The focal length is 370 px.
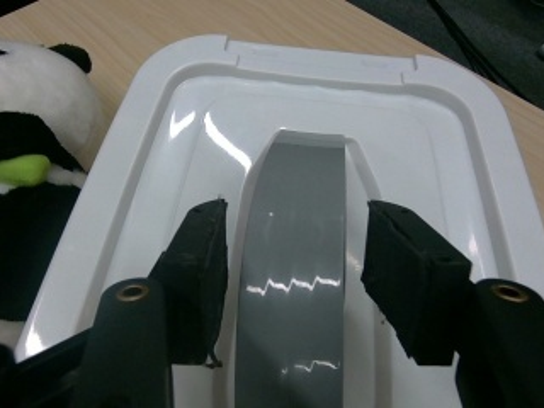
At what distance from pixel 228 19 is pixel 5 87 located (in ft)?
0.848

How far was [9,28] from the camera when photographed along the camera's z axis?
0.377m

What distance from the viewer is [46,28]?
14.95 inches

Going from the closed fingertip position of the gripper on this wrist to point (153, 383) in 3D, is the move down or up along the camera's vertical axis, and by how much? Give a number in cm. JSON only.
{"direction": "down", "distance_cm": 1.7}

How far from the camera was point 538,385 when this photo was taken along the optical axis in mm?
49

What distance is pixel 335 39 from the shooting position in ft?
1.289

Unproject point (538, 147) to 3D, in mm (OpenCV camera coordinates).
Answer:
(239, -51, 335)

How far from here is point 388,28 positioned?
407 millimetres

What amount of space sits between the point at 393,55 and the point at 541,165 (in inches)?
6.98

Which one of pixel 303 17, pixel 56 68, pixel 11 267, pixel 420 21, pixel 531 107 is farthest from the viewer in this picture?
pixel 420 21

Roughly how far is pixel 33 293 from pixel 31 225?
0.096ft

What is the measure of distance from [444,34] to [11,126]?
5.185 ft

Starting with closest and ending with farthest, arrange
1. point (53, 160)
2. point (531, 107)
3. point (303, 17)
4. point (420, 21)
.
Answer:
1. point (53, 160)
2. point (531, 107)
3. point (303, 17)
4. point (420, 21)

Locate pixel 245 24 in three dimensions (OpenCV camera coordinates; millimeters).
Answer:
(-28, -194, 397)

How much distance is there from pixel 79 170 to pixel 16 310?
87mm

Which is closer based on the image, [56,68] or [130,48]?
[56,68]

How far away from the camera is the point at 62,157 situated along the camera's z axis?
204 millimetres

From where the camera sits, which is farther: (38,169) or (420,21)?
(420,21)

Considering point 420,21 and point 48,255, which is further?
point 420,21

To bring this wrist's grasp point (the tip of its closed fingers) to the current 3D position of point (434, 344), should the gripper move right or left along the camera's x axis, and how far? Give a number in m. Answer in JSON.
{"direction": "right", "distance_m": 0.027}

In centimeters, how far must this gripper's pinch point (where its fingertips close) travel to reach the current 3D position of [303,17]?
36.6

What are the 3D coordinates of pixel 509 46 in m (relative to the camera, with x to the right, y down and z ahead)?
(0.895, -0.594, 1.401)

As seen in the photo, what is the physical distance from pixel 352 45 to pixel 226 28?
13.5cm

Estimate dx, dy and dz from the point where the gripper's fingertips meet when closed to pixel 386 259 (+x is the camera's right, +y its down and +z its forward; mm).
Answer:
(21, 7, -24)

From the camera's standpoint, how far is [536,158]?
1.073ft

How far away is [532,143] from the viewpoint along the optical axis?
336 millimetres

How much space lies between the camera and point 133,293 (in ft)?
0.217
